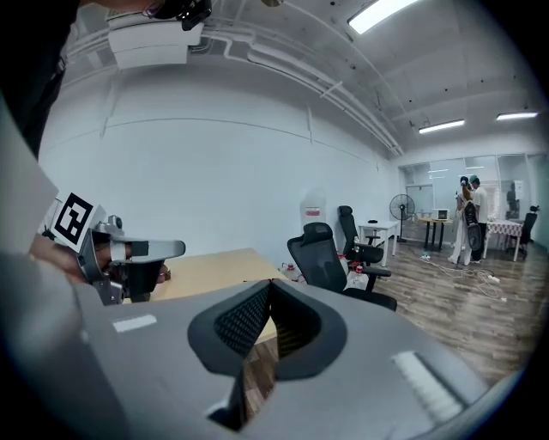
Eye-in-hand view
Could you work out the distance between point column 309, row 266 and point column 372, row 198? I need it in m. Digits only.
3.0
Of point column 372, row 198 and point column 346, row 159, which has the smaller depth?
point column 346, row 159
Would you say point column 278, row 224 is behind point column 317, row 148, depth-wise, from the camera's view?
Nope
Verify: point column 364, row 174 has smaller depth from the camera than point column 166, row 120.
Nope
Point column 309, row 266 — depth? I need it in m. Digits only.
1.0
